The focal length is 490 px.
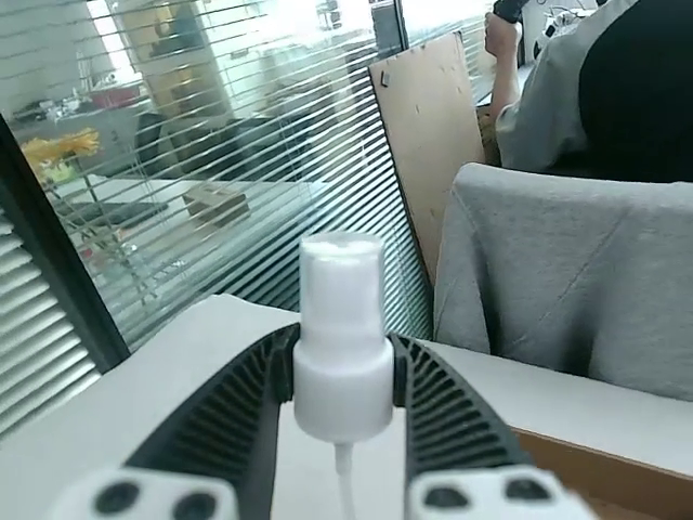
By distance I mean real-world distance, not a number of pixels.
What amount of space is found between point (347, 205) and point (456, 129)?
341 mm

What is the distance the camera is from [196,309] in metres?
0.78

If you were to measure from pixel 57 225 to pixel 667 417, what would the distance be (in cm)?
68.2

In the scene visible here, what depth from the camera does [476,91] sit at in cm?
135.8

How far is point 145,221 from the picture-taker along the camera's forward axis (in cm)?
73.6

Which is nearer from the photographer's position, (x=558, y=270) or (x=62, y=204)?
(x=558, y=270)

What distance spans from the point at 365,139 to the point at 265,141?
0.28 m

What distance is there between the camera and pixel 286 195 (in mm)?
945

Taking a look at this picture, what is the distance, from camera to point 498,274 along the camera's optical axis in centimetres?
51.2

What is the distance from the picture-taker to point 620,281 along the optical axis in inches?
16.92

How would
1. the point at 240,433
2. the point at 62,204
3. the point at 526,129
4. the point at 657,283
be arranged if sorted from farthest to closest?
the point at 526,129 → the point at 62,204 → the point at 657,283 → the point at 240,433

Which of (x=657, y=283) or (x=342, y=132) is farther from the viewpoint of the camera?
(x=342, y=132)

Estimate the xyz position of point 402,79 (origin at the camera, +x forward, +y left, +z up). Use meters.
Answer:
(1.021, -0.127, 0.361)

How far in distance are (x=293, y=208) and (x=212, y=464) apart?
0.89m

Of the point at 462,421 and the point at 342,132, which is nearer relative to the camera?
the point at 462,421

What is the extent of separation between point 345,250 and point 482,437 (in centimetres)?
4.9

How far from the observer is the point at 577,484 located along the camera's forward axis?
14.91 inches

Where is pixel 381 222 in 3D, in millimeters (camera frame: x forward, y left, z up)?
(1166, -97, 75)

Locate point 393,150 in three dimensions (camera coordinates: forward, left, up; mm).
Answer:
(1029, -110, 218)

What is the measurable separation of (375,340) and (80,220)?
65.1 cm

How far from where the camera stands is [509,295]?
51.6 centimetres

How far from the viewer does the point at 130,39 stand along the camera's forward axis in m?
0.68

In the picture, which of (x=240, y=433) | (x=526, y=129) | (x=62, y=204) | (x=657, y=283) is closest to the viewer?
(x=240, y=433)
